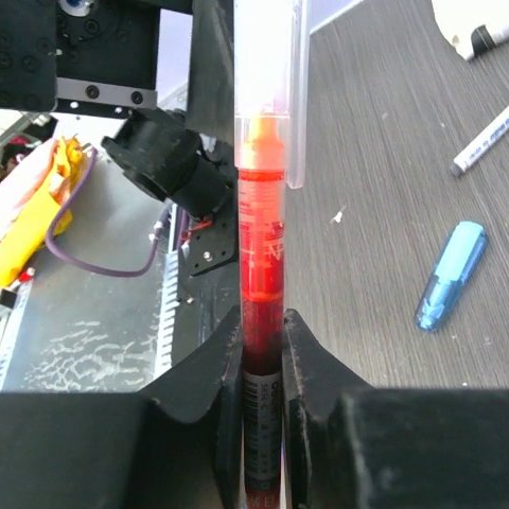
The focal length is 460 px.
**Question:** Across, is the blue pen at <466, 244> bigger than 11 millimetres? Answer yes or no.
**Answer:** Yes.

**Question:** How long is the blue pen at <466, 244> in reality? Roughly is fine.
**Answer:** It's 89 millimetres long.

